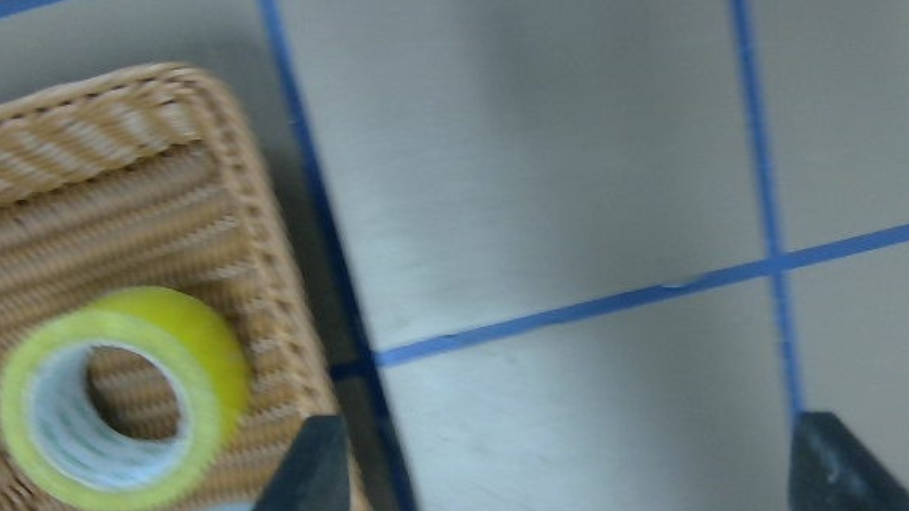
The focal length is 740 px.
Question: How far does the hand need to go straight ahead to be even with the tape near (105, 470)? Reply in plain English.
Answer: The forward distance from the fingertips along the gripper's pointing direction to the tape near (105, 470) is 206 mm.

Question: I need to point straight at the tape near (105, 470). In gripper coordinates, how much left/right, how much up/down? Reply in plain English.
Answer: Aligning the claw with the tape near (105, 470) in the gripper's frame takes 232 mm to the left and 122 mm down.

